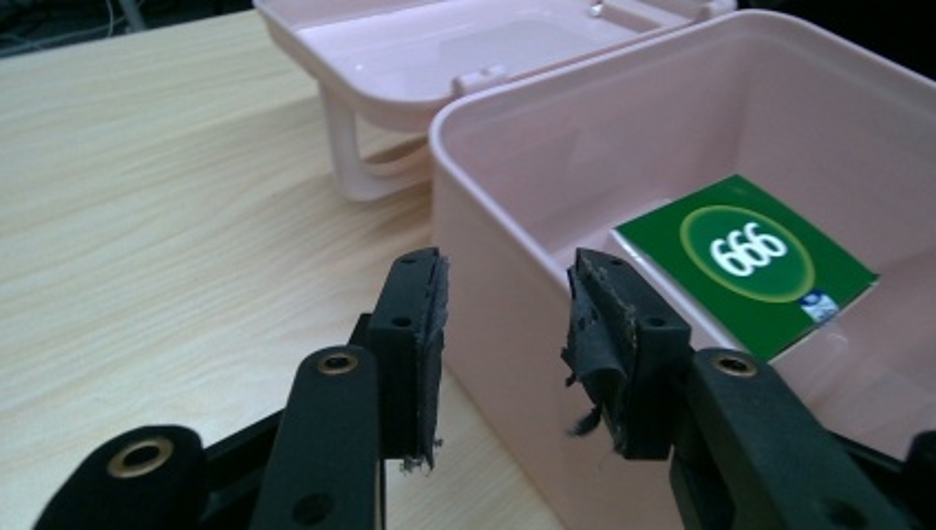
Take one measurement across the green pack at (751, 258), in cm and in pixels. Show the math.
Physical size ≈ 7.2 cm
Opposite edges: (685, 198), (821, 321)
Apparent size = √((821 − 685)² + (321 − 198)²) = 183 px
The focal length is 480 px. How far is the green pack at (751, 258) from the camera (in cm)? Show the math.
Depth = focal length × physical size / apparent size = 480 × 7.2 / 183 = 18.9 cm
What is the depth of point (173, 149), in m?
0.319
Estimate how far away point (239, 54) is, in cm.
39.9
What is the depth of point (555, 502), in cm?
19.5
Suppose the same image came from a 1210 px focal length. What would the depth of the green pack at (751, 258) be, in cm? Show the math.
Depth = focal length × physical size / apparent size = 1210 × 7.2 / 183 = 47.6 cm
